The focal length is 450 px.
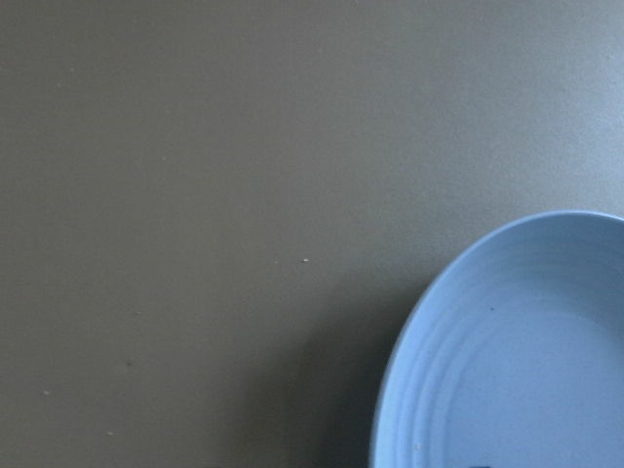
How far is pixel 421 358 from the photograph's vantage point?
0.189 m

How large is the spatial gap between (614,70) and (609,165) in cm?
7.0

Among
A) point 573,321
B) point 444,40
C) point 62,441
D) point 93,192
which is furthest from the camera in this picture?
point 444,40

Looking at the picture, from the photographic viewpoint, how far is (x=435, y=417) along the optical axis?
0.198 meters

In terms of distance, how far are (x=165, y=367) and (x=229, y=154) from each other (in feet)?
0.314

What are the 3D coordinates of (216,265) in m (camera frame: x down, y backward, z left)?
(0.012, -0.194, 0.041)

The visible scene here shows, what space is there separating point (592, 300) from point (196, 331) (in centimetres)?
19.7

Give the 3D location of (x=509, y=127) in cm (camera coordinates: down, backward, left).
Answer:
(-6.2, -25.5, -11.1)

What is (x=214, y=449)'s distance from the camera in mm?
177

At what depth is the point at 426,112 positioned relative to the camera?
24.2 centimetres

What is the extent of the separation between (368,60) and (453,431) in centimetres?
18.6

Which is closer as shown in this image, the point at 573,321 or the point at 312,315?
the point at 312,315

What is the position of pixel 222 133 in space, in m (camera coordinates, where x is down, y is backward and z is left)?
(-0.048, -0.209, 0.041)

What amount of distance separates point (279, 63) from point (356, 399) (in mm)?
163

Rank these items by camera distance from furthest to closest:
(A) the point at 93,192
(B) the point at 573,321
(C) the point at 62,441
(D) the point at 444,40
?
1. (D) the point at 444,40
2. (B) the point at 573,321
3. (A) the point at 93,192
4. (C) the point at 62,441

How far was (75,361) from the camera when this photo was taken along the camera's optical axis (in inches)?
6.75

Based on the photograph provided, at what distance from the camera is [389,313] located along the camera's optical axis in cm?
20.9

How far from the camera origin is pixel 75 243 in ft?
0.596

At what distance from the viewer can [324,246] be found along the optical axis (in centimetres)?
20.9

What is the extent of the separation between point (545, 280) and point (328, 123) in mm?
134

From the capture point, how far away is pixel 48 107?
7.54 inches

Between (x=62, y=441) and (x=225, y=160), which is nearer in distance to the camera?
(x=62, y=441)

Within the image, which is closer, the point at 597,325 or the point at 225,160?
the point at 225,160
